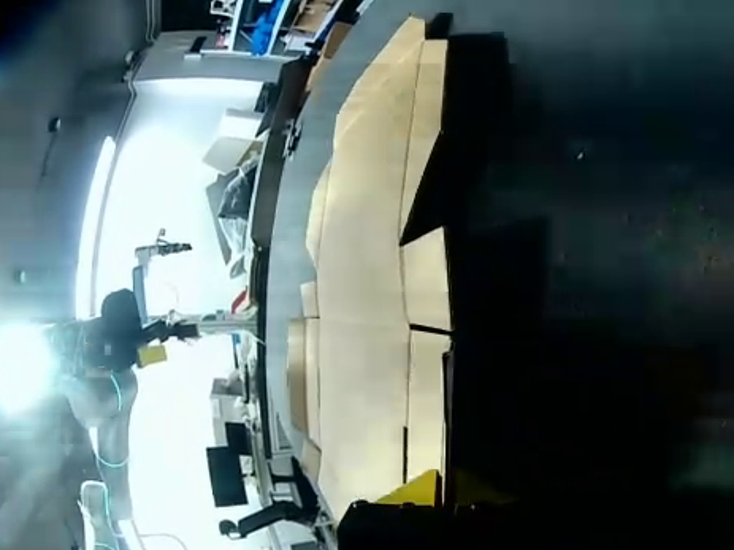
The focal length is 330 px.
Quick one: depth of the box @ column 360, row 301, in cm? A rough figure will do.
22 centimeters

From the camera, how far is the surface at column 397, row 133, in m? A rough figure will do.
0.20 meters

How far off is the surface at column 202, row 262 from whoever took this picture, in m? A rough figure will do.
2.97 meters

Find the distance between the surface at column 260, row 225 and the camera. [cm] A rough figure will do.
190 centimeters

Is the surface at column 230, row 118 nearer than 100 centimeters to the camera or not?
no

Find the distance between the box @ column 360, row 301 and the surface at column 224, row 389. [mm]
1768 millimeters

